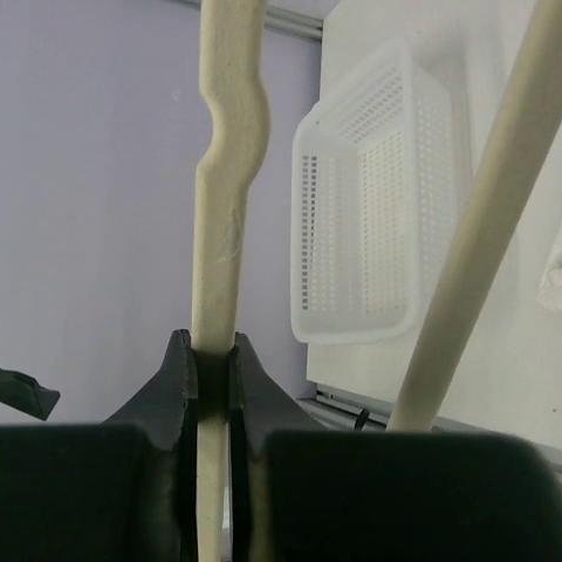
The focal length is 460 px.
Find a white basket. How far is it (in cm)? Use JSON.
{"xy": [374, 184], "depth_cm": 69.3}
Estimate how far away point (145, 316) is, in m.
0.78
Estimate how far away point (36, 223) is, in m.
0.73
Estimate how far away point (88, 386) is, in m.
0.75
